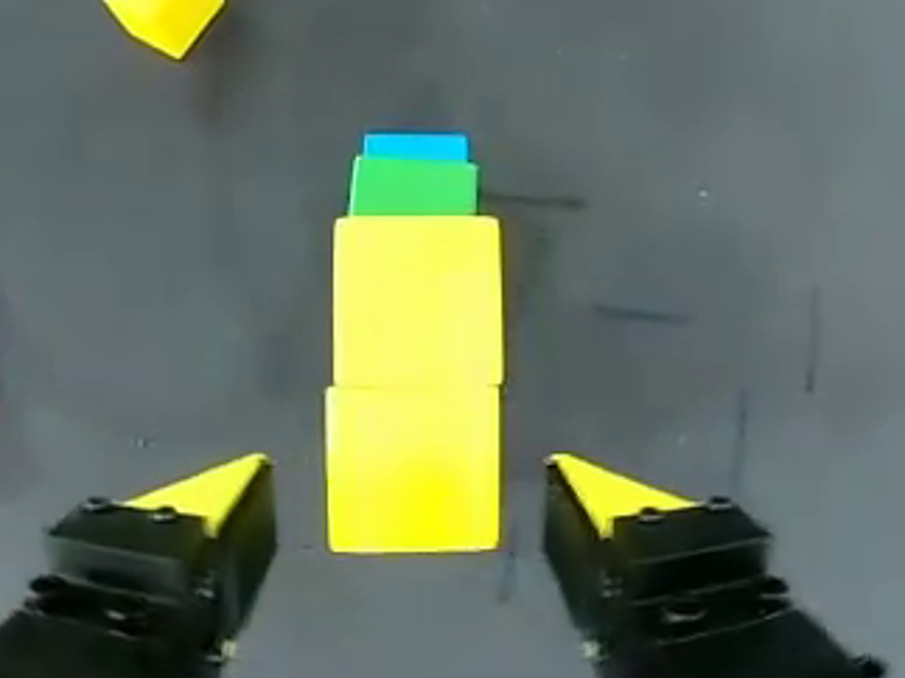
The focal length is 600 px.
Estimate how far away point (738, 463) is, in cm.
18.3
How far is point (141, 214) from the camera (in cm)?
19.3
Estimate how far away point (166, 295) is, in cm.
18.8
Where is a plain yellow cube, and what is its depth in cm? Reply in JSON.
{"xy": [407, 452], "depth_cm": 9.9}
